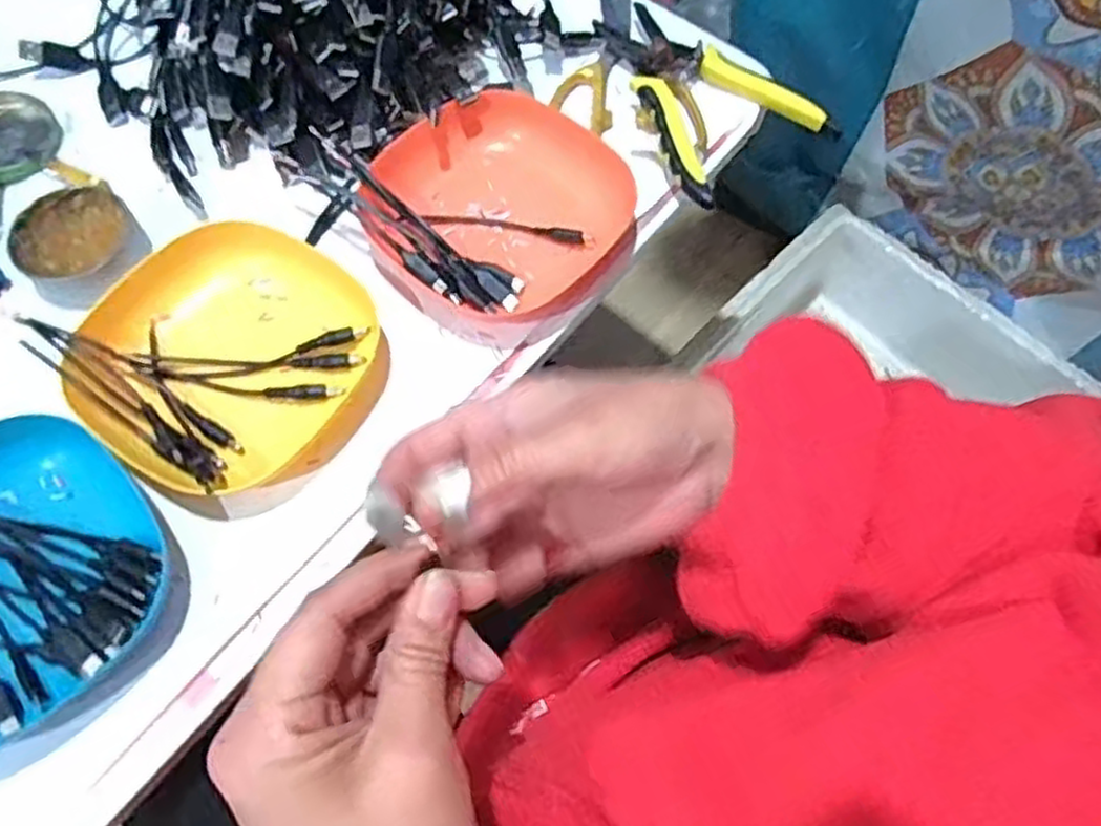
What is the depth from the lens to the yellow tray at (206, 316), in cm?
42.4
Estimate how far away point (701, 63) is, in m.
0.503
